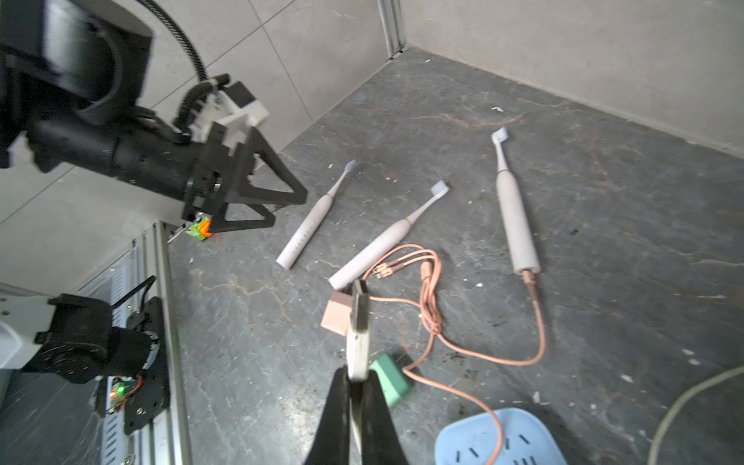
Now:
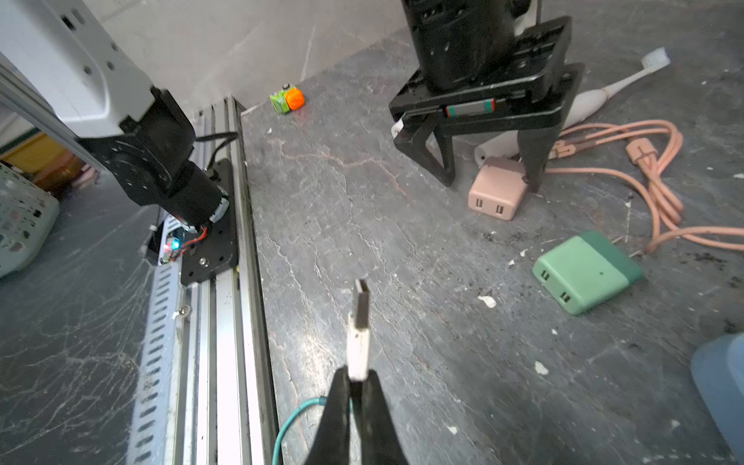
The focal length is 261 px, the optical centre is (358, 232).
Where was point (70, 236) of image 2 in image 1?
[25, 396]
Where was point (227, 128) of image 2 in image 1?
[156, 258]
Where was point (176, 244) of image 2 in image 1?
[121, 390]
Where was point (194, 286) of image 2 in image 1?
[136, 433]
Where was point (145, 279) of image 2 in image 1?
[95, 433]
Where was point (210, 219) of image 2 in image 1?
[143, 367]
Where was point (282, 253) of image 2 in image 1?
[203, 389]
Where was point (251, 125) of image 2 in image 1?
[176, 254]
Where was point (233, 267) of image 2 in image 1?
[166, 408]
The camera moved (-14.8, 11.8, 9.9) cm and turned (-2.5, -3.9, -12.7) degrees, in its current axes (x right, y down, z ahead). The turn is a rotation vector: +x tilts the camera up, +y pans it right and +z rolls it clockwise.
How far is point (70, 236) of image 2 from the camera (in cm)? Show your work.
Match in image 1: (25, 396)
Lens distortion: small, but non-square pixels can throw off triangulation
Depth ≈ 43.7 cm
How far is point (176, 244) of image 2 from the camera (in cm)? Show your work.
Match in image 1: (121, 390)
Lens distortion: small, but non-square pixels can throw off triangulation
Depth ≈ 33.9 cm
